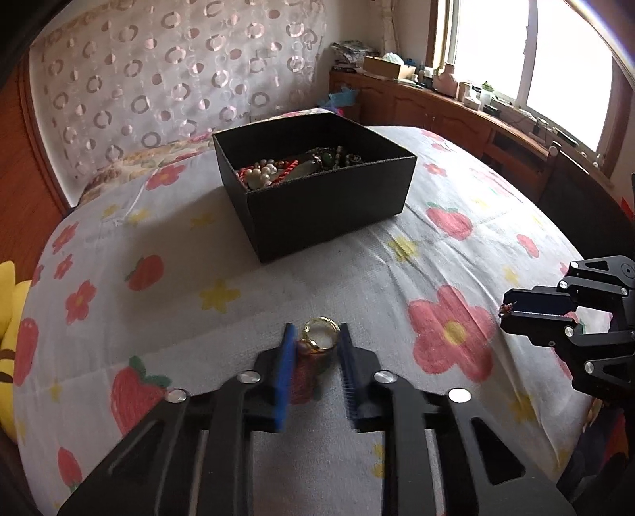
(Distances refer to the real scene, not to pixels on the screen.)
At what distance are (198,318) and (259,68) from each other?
2.060 m

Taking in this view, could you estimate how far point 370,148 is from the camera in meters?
0.193

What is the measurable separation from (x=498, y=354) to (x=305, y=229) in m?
0.153

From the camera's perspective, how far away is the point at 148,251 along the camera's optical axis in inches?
6.59

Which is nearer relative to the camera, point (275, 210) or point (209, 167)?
point (275, 210)

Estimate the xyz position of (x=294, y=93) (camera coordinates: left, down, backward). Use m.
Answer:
(0.190, -1.480, -1.645)

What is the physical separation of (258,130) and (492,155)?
1278mm

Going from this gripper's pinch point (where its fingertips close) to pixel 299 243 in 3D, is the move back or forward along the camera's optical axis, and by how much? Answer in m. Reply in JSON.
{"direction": "forward", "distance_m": 0.032}

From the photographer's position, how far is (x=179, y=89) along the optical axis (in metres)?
1.201

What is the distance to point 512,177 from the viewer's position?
864 millimetres

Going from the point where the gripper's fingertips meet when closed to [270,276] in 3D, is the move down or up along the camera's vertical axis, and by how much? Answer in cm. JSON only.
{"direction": "up", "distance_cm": 3.1}

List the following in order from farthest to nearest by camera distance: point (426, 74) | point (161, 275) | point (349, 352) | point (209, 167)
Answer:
point (426, 74)
point (209, 167)
point (161, 275)
point (349, 352)

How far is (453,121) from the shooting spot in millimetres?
1016

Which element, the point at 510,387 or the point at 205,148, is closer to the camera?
the point at 510,387

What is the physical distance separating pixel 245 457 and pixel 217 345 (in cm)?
8.6

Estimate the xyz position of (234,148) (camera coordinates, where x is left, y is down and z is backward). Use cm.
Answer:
(7.8, -11.4, -20.0)

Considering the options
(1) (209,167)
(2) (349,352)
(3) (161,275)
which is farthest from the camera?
(1) (209,167)

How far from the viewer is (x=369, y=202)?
16.7 centimetres

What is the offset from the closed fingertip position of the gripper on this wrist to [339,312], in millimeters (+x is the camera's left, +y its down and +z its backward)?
(-14, -10, -9)

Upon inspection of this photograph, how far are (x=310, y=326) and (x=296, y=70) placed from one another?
2.153m

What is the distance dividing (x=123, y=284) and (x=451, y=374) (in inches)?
9.20

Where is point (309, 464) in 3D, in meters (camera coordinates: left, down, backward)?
(0.004, 0.090, -0.087)

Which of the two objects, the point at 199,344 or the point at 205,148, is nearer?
the point at 199,344

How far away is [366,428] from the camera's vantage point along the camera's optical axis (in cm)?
6.4

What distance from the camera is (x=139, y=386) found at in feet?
0.334

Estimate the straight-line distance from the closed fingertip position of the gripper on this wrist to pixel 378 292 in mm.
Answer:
48

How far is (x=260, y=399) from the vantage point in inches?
2.82
